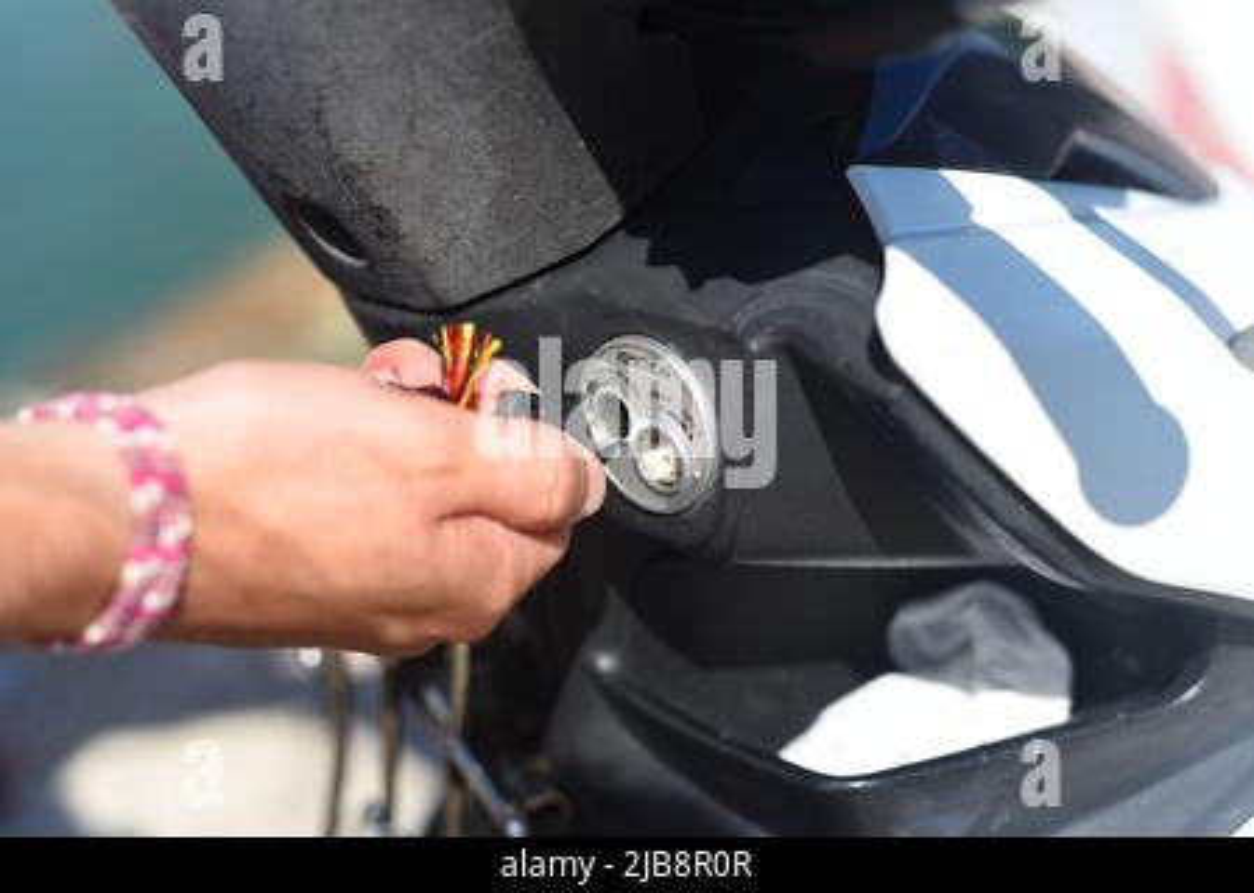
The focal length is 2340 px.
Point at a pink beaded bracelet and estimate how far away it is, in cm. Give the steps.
Pixel: (149, 514)
Edges: (115, 394), (152, 632)
Size in the image = √((152 − 115)² + (632 − 394)²) = 241 px
Physical size ≈ 5.6 cm
Depth = focal length × physical size ÷ size in the image = 2340 × 5.6 ÷ 241 = 54.4 cm
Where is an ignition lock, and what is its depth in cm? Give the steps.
Pixel: (649, 422)
Edges: (615, 339), (685, 509)
Size in the image = √((685 − 615)² + (509 − 339)²) = 184 px
Physical size ≈ 5.2 cm
Depth = focal length × physical size ÷ size in the image = 2340 × 5.2 ÷ 184 = 66.1 cm
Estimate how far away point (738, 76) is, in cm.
66.6
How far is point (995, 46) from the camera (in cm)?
72.8
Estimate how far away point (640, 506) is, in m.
0.679
